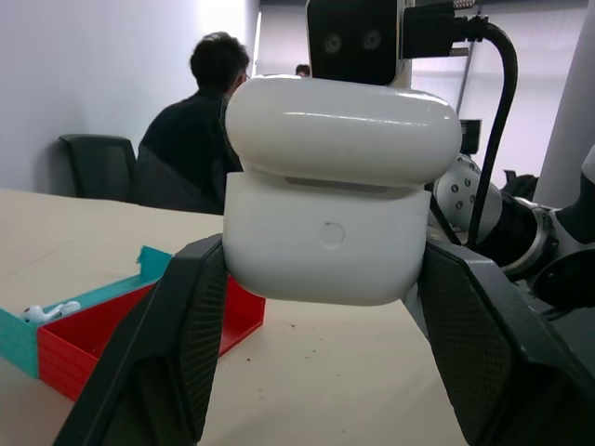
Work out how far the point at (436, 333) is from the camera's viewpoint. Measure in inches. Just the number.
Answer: 3.3
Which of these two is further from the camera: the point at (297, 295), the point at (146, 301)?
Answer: point at (297, 295)
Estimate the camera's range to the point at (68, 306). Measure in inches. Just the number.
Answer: 11.9
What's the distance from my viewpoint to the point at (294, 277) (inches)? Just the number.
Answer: 3.4
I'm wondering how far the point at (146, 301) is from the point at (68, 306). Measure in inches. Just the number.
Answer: 11.4
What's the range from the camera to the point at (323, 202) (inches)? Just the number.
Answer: 3.4
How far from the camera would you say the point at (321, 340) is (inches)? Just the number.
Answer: 14.1
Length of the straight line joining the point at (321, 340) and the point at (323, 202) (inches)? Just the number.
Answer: 11.7
